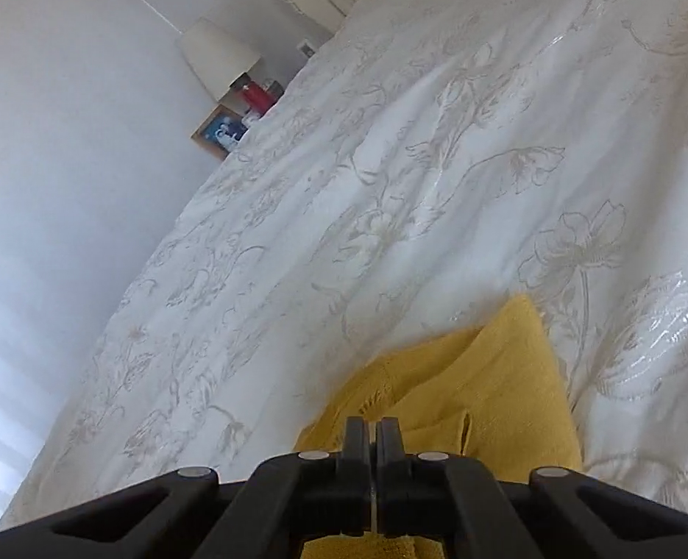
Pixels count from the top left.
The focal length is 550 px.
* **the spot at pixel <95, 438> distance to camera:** 0.65 m
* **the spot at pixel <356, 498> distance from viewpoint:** 0.10 m
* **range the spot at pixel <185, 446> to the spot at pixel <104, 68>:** 1.60 m
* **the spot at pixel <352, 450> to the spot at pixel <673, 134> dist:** 0.25 m
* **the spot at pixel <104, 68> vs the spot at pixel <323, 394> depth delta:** 1.27 m
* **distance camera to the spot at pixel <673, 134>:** 0.25 m
